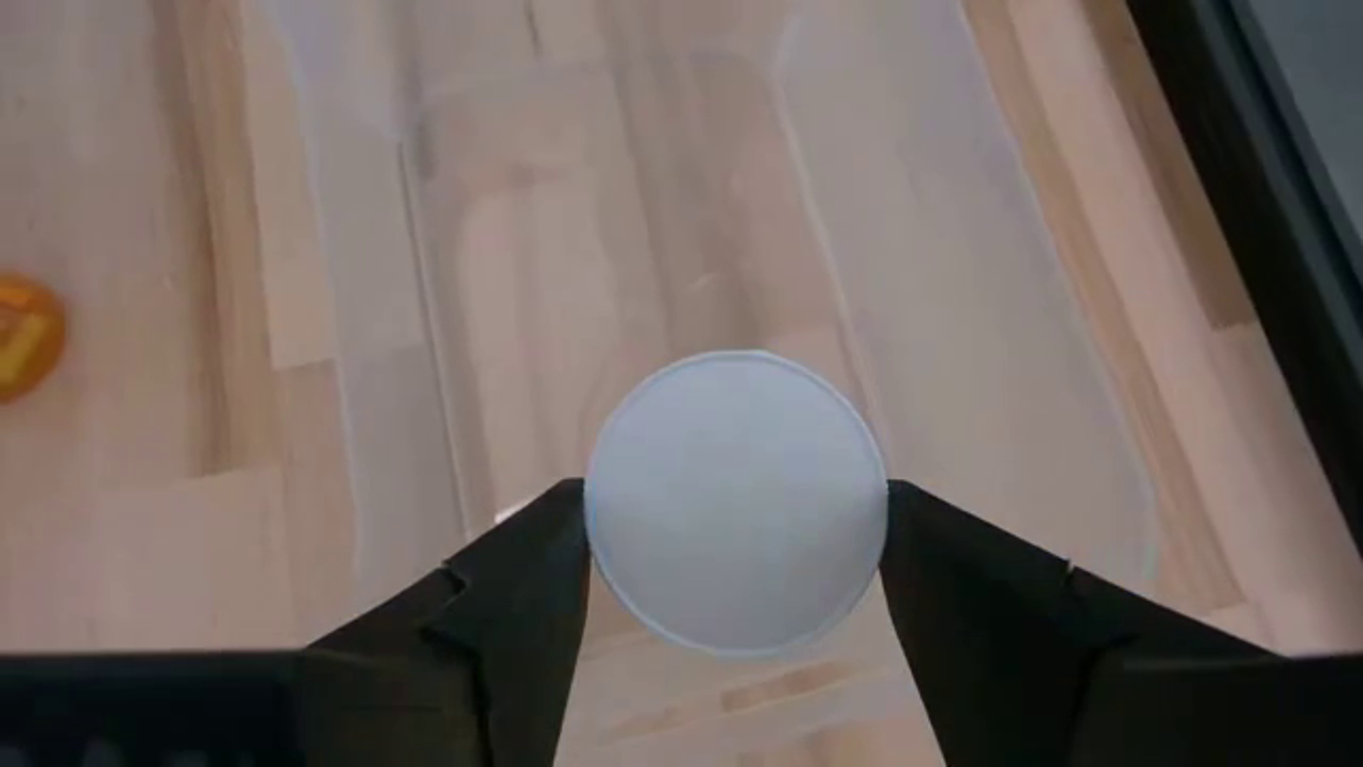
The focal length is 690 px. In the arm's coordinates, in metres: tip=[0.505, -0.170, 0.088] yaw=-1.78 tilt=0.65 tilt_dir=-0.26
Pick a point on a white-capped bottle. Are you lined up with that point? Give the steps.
White-capped bottle: pixel (733, 529)
Where the gripper would land, going straight down: (742, 505)
Error right in the picture ≈ -0.002 m
Error up in the picture ≈ -0.005 m
Picture right, in the arm's axes = (cos(yaw), sin(yaw)) = (cos(-1.78), sin(-1.78)) = (-0.208, -0.978)
Picture up, in the arm's axes = (-sin(yaw), cos(yaw)) = (0.978, -0.208)
Move = error right × picture right + error up × picture up = -0.002 × (-0.208, -0.978) + (-0.005) × (0.978, -0.208) = (-0.004, 0.003) m
New position = tip + move = (0.505, -0.170) + (-0.004, 0.003) = (0.501, -0.167) m
Distance to move = √((-0.004)² + 0.003²) = 0.005 m
Lined up (within 0.02 m)? 0.005 < 0.02, so yes
